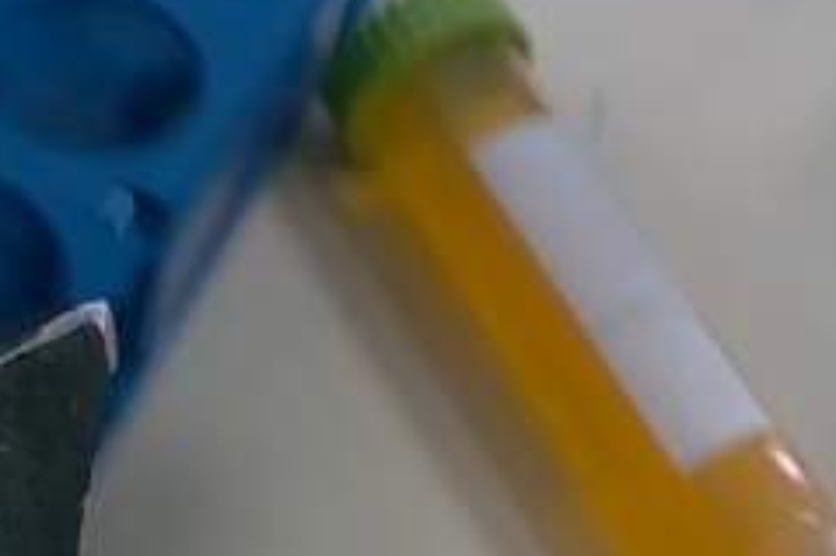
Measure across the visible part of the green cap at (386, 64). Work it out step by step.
True size ≈ 3.3 cm
Endpoints: (323, 100), (503, 0)
Size in the image = sqrt((503 - 323)^2 + (100 - 0)^2) = 206 px
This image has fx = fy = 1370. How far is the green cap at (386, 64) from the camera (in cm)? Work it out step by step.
Depth = focal length * true size / size in the image = 1370 * 3.3 / 206 = 21.9 cm
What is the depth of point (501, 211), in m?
0.206
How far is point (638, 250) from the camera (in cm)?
20.8
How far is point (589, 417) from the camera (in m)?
0.193
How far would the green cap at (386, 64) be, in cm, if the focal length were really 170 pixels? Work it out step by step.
Depth = focal length * true size / size in the image = 170 * 3.3 / 206 = 2.7 cm
